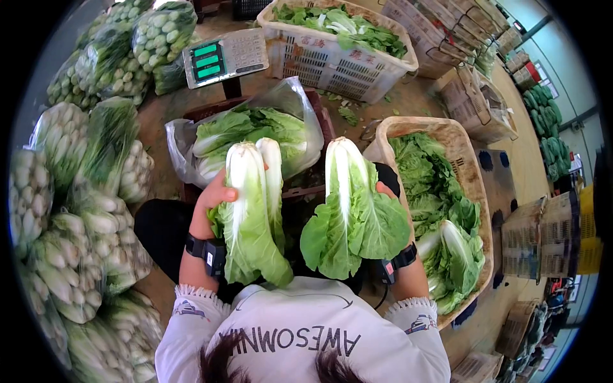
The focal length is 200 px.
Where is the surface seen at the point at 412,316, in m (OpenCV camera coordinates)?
(0.178, 0.215, 0.255)

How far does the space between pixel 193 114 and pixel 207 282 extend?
51.2 cm

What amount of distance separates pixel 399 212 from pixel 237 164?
266mm

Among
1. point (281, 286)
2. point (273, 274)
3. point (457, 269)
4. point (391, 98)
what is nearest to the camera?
point (273, 274)

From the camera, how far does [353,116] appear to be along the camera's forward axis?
33.80 inches

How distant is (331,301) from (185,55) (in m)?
0.667

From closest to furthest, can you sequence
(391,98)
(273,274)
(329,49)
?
(273,274), (329,49), (391,98)

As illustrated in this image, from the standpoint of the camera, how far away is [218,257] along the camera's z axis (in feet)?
0.939

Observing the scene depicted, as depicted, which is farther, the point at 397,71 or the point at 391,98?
the point at 391,98

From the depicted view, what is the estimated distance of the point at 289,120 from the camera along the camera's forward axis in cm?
54.2

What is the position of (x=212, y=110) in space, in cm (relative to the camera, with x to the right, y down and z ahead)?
(-31.8, -26.7, 54.3)

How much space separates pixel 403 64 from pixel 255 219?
2.458 feet

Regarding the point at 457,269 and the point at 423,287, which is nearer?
the point at 423,287

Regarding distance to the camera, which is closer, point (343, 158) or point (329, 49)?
point (343, 158)

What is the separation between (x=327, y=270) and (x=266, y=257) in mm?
99

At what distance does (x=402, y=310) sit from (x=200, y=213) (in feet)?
1.312

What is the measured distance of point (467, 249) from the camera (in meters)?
0.414

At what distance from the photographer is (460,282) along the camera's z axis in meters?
0.410

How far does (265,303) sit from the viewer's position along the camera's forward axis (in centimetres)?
23.6

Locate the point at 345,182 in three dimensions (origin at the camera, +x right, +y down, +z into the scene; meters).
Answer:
(0.056, -0.015, 0.302)

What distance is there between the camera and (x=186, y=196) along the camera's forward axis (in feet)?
1.529

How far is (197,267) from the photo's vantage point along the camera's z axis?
0.291 metres

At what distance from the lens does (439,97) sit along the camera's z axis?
1.085 meters
